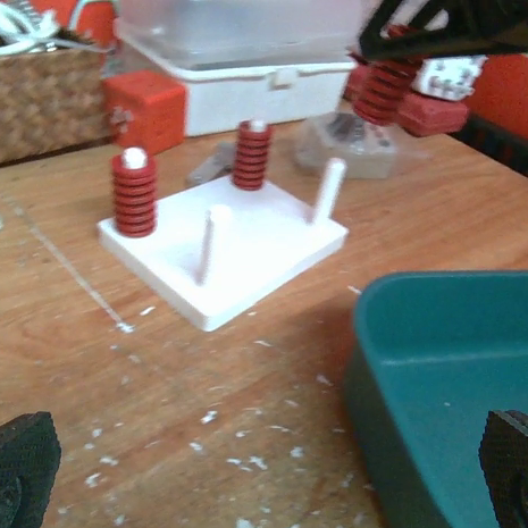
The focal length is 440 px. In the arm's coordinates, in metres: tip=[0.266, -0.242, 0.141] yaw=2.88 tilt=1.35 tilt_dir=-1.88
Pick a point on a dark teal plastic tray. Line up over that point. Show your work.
Dark teal plastic tray: pixel (455, 346)
Where the gripper would land: below the picture
Error right in the picture ≈ 0.146 m
Error up in the picture ≈ 0.149 m
Picture right, in the arm's axes = (cos(yaw), sin(yaw)) = (cos(2.88), sin(2.88)) = (-0.966, 0.259)
Picture up, in the arm's axes = (-sin(yaw), cos(yaw)) = (-0.259, -0.966)
Move = error right * picture right + error up * picture up = 0.146 * (-0.966, 0.259) + 0.149 * (-0.259, -0.966) = (-0.180, -0.106) m
Target = tip + move = (0.266, -0.242) + (-0.180, -0.106) = (0.086, -0.348) m
Length of the move = sqrt((-0.180)^2 + (-0.106)^2) = 0.209 m
Lined up before the move (within 0.02 m)? 0.209 >= 0.02, so no
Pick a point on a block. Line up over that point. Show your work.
Block: pixel (145, 101)
Where the gripper would land: below the picture
Error right in the picture ≈ -0.100 m
Error up in the picture ≈ 0.348 m
Picture right, in the arm's axes = (cos(yaw), sin(yaw)) = (cos(2.88), sin(2.88)) = (-0.966, 0.259)
Picture up, in the arm's axes = (-sin(yaw), cos(yaw)) = (-0.259, -0.966)
Move = error right * picture right + error up * picture up = -0.100 * (-0.966, 0.259) + 0.348 * (-0.259, -0.966) = (0.006, -0.362) m
Target = tip + move = (0.266, -0.242) + (0.006, -0.362) = (0.272, -0.604) m
Length of the move = sqrt(0.006^2 + (-0.362)^2) = 0.362 m
Lined up before the move (within 0.02 m)? 0.362 >= 0.02, so no
